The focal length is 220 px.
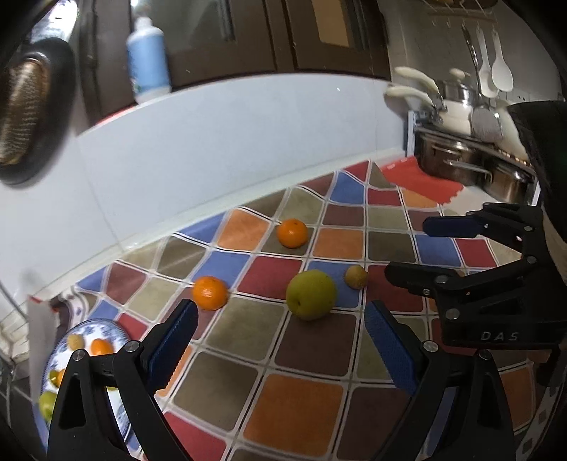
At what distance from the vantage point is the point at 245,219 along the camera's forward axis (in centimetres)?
34.6

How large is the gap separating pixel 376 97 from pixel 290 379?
57.2cm

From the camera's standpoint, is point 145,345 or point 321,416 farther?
point 321,416

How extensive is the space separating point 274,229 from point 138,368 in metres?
0.312

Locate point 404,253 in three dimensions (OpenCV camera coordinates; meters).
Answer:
(0.171, 0.017, 0.268)

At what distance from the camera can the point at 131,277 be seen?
28.8 cm

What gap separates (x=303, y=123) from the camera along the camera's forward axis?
360 millimetres

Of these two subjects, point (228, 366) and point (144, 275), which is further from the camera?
point (144, 275)

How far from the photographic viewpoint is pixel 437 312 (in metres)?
0.185

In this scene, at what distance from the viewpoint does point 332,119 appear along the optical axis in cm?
38.3

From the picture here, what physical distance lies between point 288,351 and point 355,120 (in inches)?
18.13

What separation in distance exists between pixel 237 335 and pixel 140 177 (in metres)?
0.260

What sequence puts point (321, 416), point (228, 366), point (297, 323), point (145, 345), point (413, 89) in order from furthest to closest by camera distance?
point (413, 89)
point (297, 323)
point (228, 366)
point (321, 416)
point (145, 345)

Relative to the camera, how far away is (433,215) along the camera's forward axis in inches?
12.92

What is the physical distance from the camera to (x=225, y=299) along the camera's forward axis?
23.6 cm

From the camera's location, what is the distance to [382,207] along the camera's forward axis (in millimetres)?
371

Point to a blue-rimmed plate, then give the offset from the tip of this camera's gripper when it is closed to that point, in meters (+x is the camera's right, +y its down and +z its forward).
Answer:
(119, 331), offset (-0.206, 0.081, 0.072)

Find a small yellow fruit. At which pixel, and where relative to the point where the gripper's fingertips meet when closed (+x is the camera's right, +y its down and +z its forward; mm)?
(356, 276), offset (83, 4, 96)

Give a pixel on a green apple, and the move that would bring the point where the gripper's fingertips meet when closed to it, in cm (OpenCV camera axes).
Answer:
[311, 294], offset (2.8, 1.5, 6.9)

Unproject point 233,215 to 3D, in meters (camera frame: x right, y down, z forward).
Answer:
(-0.076, -0.040, 0.337)
